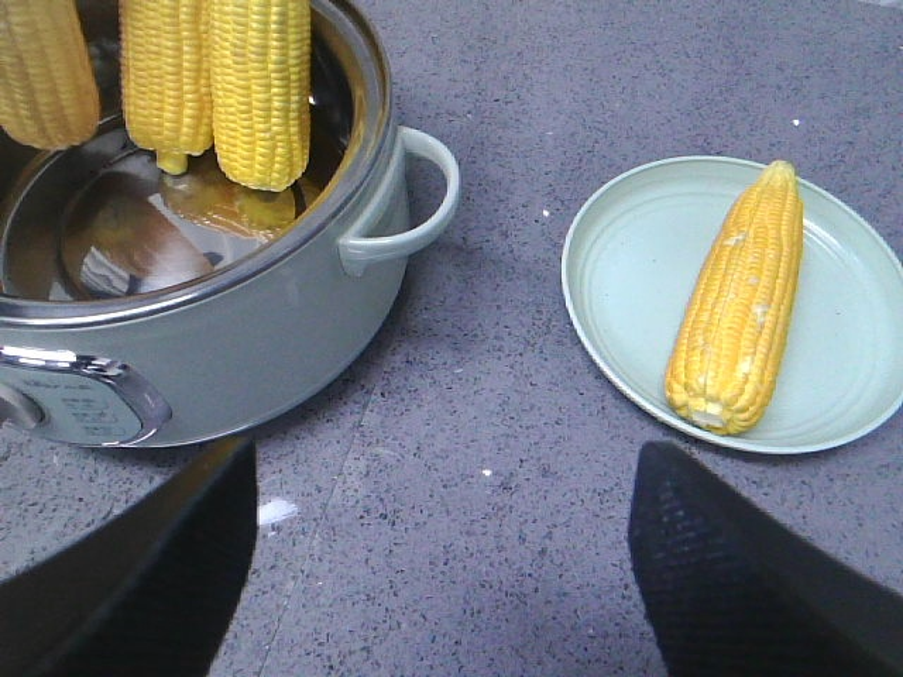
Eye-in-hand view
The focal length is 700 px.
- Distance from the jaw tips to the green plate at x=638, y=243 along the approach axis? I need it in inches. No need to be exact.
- 12 in.
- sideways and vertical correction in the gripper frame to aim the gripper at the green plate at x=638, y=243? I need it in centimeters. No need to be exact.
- 12 cm right, 4 cm down.
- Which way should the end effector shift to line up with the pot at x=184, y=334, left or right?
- Left.
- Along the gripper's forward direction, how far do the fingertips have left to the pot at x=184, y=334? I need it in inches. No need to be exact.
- 6 in.
